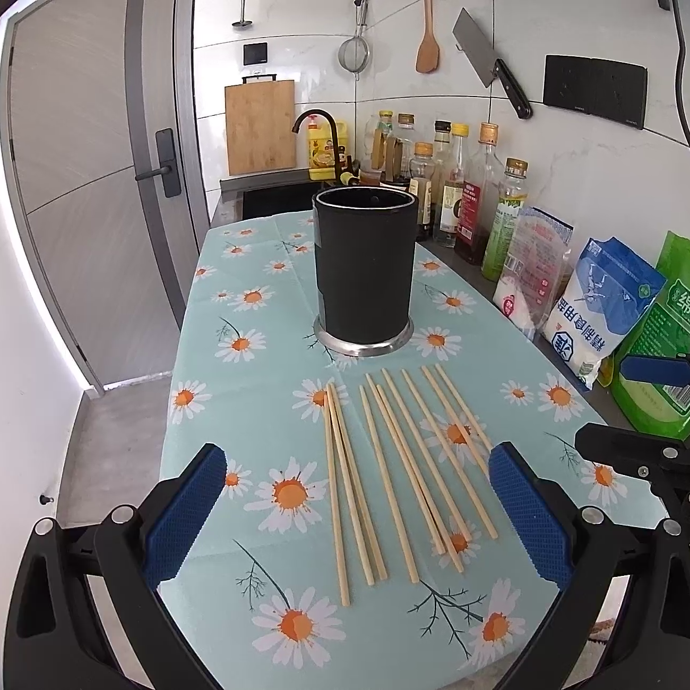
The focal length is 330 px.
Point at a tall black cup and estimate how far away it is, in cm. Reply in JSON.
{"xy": [365, 229], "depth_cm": 27.9}
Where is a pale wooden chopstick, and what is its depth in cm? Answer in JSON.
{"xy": [371, 425], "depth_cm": 29.1}
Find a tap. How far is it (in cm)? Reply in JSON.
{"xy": [315, 111], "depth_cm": 83.8}
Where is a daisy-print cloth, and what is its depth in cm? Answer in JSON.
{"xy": [253, 597], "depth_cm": 17.4}
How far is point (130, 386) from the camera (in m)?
1.48
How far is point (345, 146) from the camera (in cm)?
106.3
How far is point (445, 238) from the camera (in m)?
0.60
